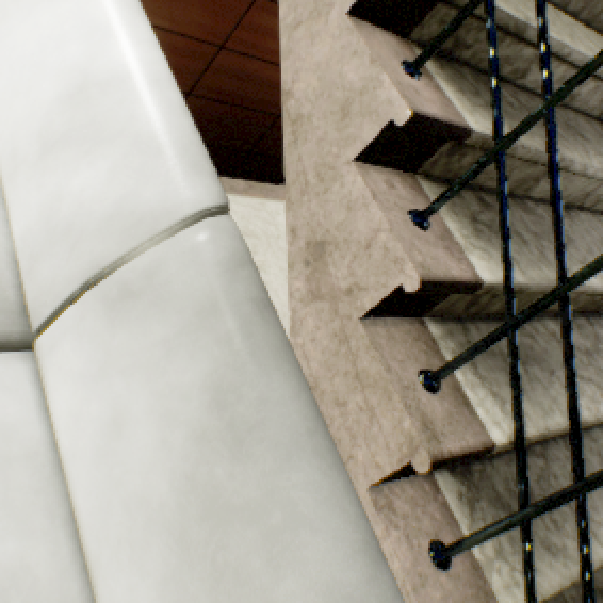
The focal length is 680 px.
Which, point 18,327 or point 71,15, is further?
point 71,15

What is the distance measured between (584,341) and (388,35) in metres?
1.10

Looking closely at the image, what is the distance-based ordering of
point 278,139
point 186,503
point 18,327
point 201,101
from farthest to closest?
point 278,139 > point 201,101 > point 18,327 > point 186,503

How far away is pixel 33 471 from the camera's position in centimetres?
130

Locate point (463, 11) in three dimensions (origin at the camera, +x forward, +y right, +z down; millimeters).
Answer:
(1389, 338, -612)

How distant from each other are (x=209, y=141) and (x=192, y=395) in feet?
16.4

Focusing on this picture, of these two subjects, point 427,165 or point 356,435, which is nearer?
point 356,435

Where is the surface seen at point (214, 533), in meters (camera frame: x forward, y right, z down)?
(1.11, -0.14, 0.35)

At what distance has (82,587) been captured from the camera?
1248 millimetres

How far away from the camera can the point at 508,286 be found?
4.42 ft

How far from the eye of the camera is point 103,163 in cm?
139

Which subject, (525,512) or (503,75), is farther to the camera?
(503,75)

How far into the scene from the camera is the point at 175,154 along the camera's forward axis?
4.41ft

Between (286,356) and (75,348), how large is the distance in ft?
1.44

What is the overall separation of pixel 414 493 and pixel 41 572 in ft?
2.50

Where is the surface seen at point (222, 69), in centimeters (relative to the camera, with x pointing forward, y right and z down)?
(517, -63, -185)

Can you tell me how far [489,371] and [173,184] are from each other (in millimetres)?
863

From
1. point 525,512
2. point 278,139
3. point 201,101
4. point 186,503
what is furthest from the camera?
point 278,139

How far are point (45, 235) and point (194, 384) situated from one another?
20.9 inches

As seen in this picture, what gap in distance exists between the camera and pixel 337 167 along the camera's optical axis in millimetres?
1495

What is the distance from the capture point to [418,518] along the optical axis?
150cm

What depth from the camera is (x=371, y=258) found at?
143cm

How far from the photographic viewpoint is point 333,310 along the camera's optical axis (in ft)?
4.96
